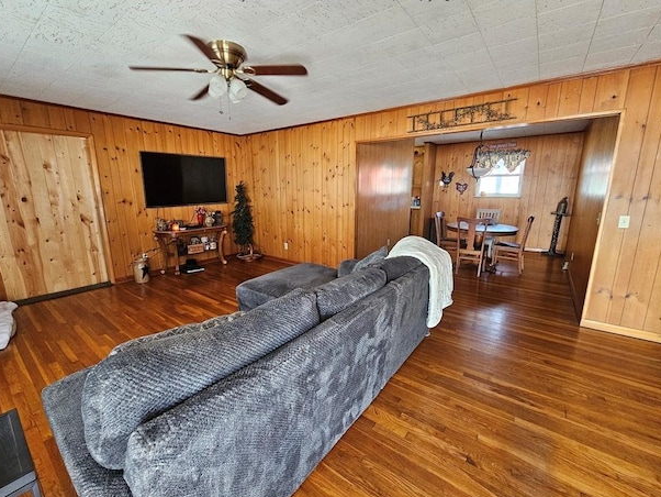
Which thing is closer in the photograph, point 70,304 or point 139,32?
point 139,32

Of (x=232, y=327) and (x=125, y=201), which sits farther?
(x=125, y=201)

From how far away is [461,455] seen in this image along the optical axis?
5.07 ft

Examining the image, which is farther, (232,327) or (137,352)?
(232,327)

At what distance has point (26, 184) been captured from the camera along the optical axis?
3.31m

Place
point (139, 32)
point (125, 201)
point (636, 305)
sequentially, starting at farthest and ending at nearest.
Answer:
point (125, 201)
point (636, 305)
point (139, 32)

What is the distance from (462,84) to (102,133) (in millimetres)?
4447

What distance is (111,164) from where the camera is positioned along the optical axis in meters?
3.90

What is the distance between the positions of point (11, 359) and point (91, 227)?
213 centimetres

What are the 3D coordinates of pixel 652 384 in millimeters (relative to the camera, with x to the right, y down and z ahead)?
(2266, 954, 2108)

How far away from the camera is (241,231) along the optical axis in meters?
5.45

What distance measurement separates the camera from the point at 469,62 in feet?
7.87

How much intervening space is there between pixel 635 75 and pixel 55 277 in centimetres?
647

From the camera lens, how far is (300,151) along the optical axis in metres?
4.78

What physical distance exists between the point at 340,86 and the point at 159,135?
308 cm

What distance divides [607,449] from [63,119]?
5.74m

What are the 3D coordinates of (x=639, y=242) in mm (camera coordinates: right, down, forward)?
(2720, -55, 2625)

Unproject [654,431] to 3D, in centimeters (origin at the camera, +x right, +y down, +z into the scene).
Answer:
(185, 104, 171)

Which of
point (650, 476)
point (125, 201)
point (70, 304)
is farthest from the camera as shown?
point (125, 201)

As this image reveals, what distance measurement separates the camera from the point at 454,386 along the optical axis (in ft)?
6.76

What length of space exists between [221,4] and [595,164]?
434cm

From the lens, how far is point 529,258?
18.4 feet

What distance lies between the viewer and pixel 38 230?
3449 mm
